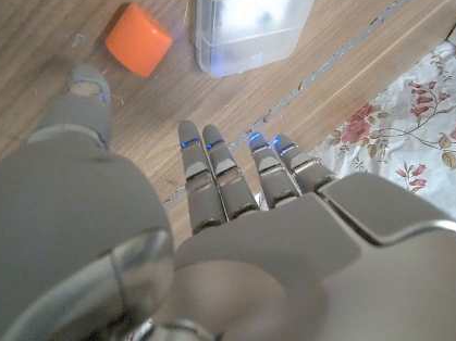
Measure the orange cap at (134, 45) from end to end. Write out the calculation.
Physical span ≈ 2.7 cm
Opposite edges: (122, 62), (155, 19)
Span in the image = √((155 - 122)² + (62 - 19)²) = 54 px
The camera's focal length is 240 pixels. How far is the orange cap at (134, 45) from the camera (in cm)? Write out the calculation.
Distance = focal length × physical span / span in the image = 240 × 2.7 / 54 = 12.0 cm
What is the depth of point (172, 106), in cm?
20.6
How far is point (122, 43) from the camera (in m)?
0.12
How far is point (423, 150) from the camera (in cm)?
44.2
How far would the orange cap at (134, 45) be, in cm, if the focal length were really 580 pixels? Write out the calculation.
Distance = focal length × physical span / span in the image = 580 × 2.7 / 54 = 29.0 cm
